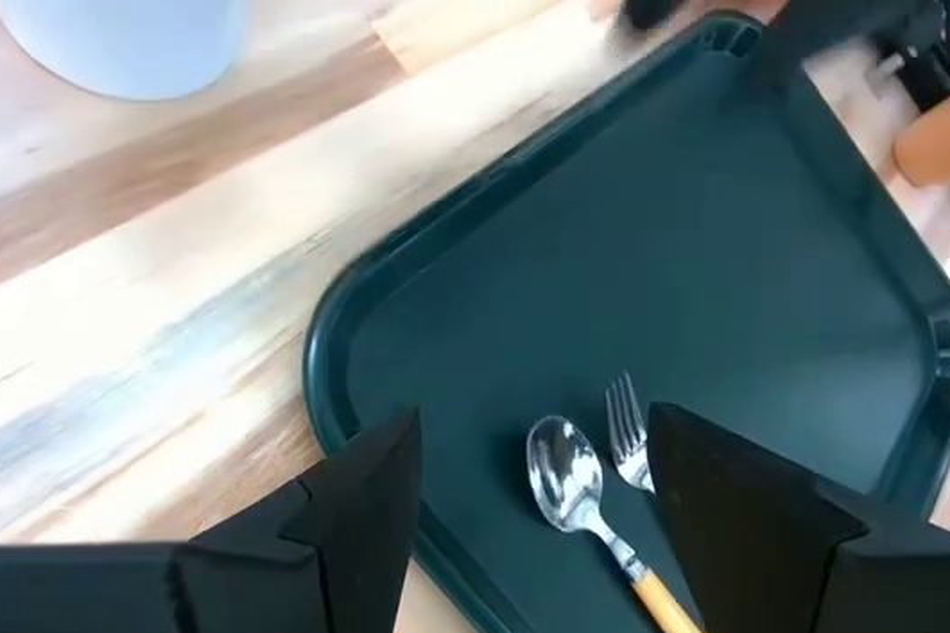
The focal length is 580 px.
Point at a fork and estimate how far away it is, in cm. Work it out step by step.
Position in the image: (624, 415)
Opposite edges: (619, 380), (635, 484)
Span in the image = sqrt((635 - 619)^2 + (484 - 380)^2) = 105 px
True span ≈ 5.7 cm
Distance = focal length * true span / span in the image = 580 * 5.7 / 105 = 31.5 cm
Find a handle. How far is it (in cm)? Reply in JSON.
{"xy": [656, 598], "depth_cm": 29.5}
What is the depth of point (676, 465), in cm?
9.1
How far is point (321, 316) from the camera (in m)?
0.24
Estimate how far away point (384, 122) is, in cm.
30.1
